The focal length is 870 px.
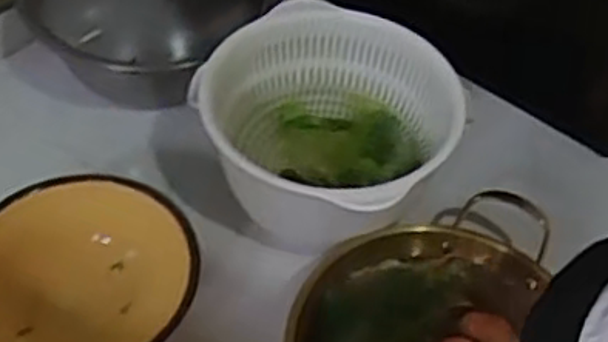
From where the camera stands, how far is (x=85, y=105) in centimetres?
86.1

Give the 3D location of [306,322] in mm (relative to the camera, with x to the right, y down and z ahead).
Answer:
(2, 110, 640)

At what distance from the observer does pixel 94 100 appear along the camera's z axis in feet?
2.822

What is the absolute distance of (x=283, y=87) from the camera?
80.9 cm

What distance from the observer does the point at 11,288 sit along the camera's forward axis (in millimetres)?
645

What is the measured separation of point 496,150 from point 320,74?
0.185 metres

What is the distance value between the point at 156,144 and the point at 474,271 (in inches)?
12.53

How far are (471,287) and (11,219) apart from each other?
355 mm

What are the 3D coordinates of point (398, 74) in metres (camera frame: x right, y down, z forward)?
(0.088, -0.089, 0.795)

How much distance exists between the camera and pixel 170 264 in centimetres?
62.3

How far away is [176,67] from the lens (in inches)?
29.76

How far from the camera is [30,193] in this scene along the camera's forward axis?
0.649 m

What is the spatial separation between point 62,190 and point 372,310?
24.7cm

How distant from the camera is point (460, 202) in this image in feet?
2.633

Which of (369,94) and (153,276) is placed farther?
(369,94)

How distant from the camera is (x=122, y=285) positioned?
2.178ft

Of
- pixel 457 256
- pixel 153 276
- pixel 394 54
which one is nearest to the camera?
pixel 153 276

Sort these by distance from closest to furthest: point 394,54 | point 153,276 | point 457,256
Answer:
point 153,276 < point 457,256 < point 394,54

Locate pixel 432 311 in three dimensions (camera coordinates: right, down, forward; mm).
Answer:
(97, 105, 657)

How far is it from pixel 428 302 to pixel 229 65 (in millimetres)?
275

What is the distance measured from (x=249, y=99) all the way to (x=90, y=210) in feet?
0.668
